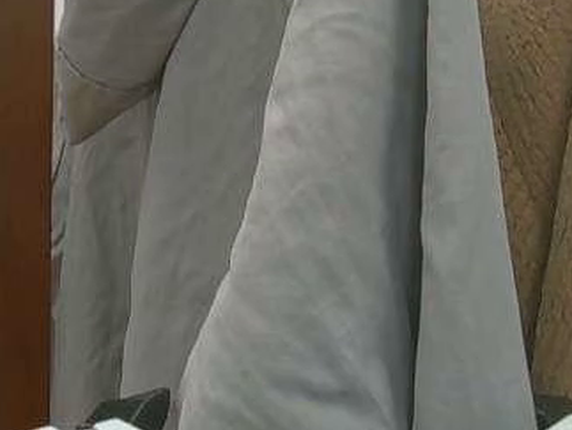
Prompt: What depth does the camera see the spot at x=314, y=324 at?
Options: 76 millimeters | 144 millimeters | 273 millimeters | 518 millimeters
Response: 144 millimeters

Prompt: Which one is less deep in the scene, the spot at x=124, y=156 or the spot at x=457, y=62?
Options: the spot at x=457, y=62 | the spot at x=124, y=156
Response: the spot at x=457, y=62

Prompt: How far do you reckon the spot at x=457, y=62 is from the spot at x=558, y=370?
Options: 165 millimeters | 530 millimeters | 295 millimeters | 92 millimeters
Response: 92 millimeters

Prompt: Depth to the spot at x=296, y=137, please.
Options: 40 millimeters | 154 millimeters | 79 millimeters | 21 millimeters
Response: 154 millimeters

